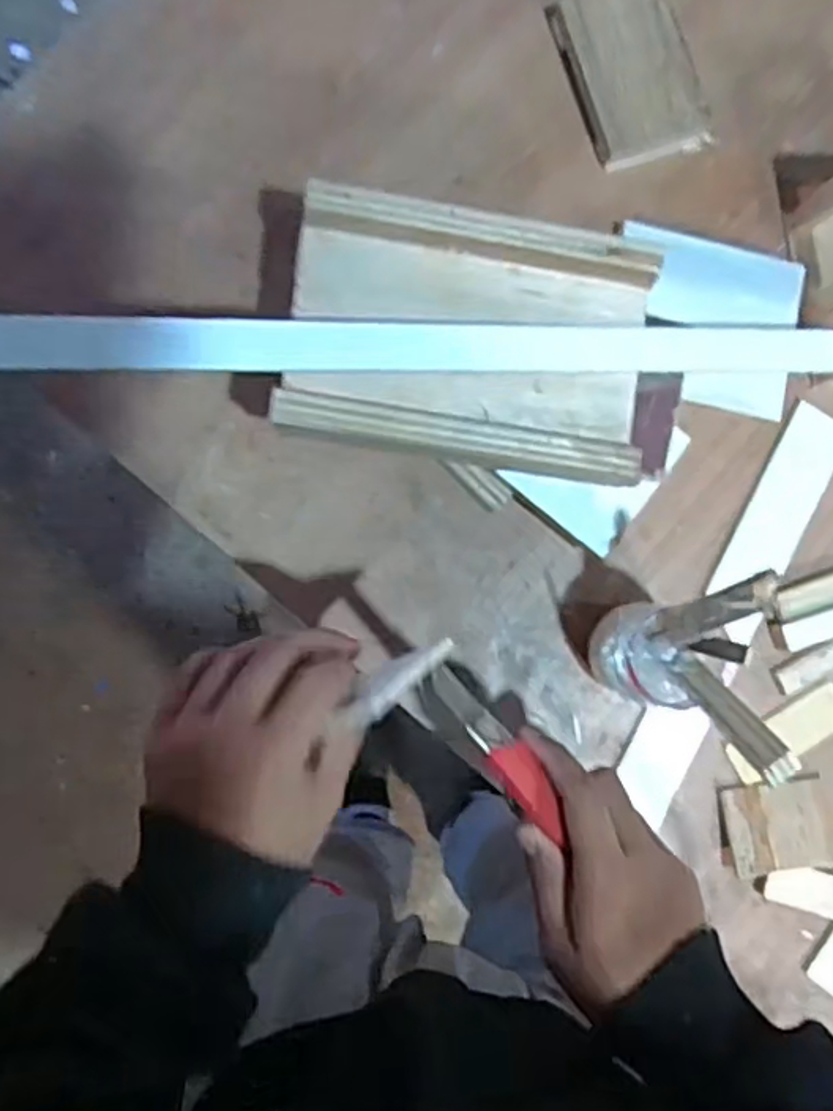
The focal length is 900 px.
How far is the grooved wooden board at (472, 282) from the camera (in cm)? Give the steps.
Edges: (287, 309), (677, 381)
True size ≈ 21.7 cm
Size in the image = √((677 − 287)² + (381 − 309)²) = 397 px
Depth = focal length × true size / size in the image = 900 × 21.7 / 397 = 49.2 cm
